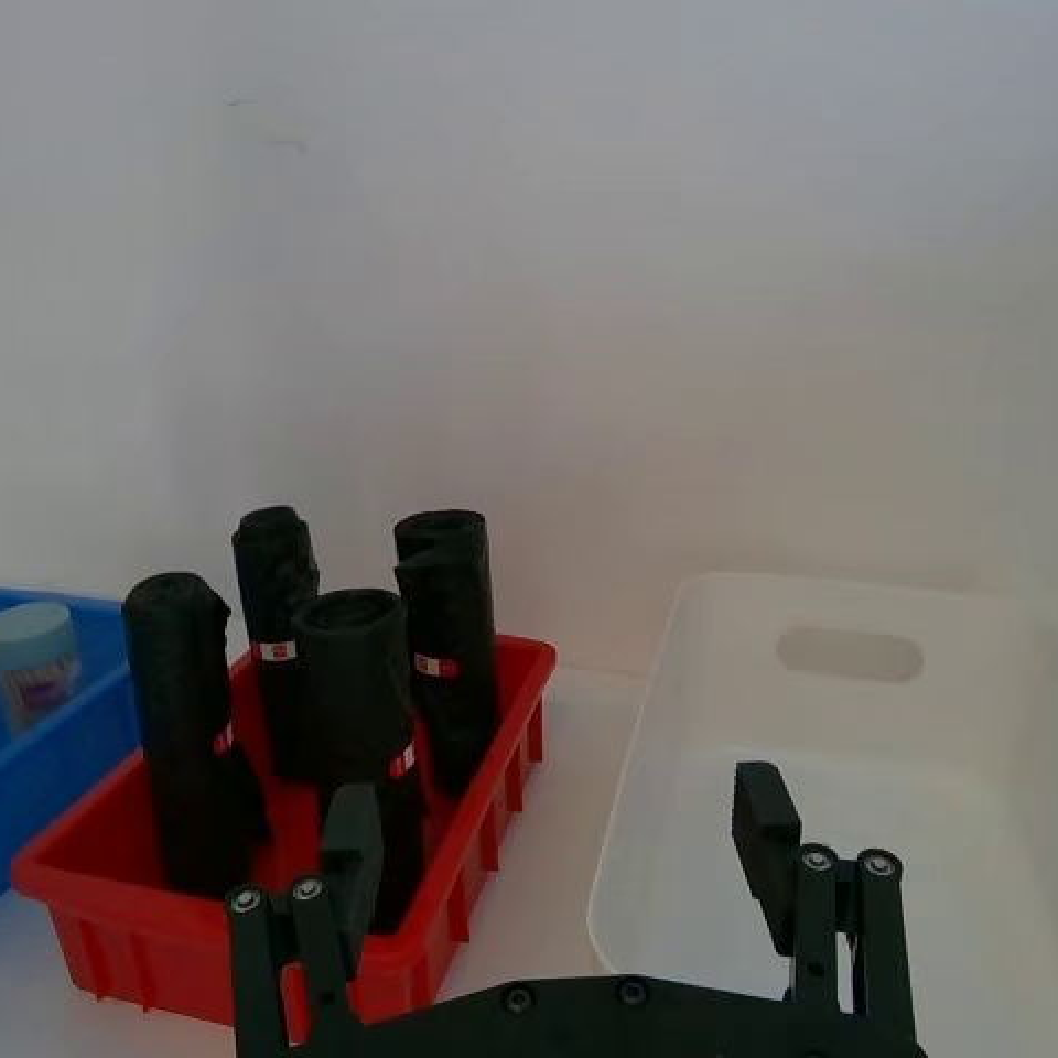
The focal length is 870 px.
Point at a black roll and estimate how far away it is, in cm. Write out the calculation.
Pixel: (210, 805)
Endpoints: (144, 743), (229, 728)
Span in the image = sqrt((229 - 144)^2 + (743 - 728)^2) = 86 px
Real span ≈ 3.6 cm
Distance from the camera = focal length * real span / span in the image = 870 * 3.6 / 86 = 36.4 cm
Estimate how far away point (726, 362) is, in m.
0.512
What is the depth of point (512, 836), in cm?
46.5
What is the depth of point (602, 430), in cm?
55.3
